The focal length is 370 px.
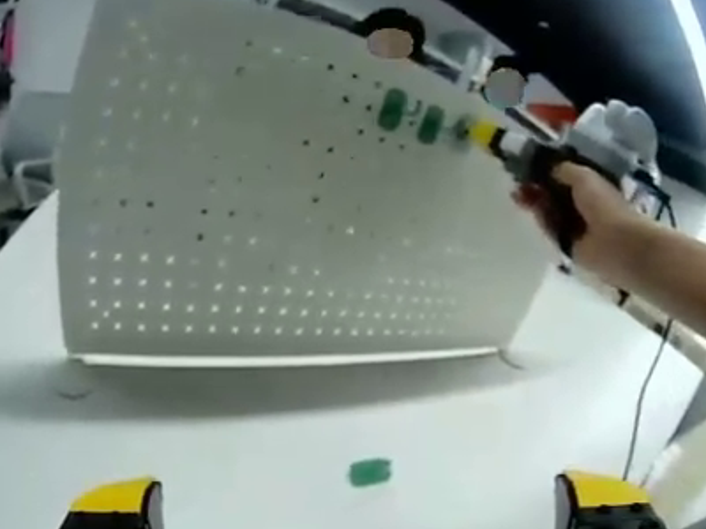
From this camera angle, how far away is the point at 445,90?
372mm

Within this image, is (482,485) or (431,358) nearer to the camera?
(482,485)

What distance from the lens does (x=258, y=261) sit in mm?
369

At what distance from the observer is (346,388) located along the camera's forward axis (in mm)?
438

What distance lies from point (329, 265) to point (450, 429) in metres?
0.249

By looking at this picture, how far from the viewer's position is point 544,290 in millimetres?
1305

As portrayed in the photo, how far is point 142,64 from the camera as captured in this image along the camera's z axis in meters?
0.238

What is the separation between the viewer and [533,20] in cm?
259.6

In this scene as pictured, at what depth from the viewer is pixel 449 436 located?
40.7 centimetres

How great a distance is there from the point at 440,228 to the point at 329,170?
0.170m

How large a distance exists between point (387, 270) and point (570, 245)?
22.1 centimetres

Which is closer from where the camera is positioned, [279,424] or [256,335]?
[279,424]

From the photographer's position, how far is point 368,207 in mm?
398

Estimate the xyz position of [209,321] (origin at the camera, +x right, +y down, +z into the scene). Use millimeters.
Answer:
(-152, 58, 373)

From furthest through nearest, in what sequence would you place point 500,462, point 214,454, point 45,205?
point 45,205 → point 500,462 → point 214,454

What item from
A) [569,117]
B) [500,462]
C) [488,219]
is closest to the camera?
[500,462]

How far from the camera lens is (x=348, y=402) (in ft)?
1.362

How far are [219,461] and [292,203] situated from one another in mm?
249

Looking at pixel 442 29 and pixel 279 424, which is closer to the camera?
pixel 279 424

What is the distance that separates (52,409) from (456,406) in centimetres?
48.4

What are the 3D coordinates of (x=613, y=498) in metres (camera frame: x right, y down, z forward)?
(0.074, 0.063, 0.070)

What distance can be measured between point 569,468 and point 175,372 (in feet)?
1.698

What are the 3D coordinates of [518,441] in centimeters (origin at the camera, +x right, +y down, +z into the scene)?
(22.3, 23.2, 42.7)
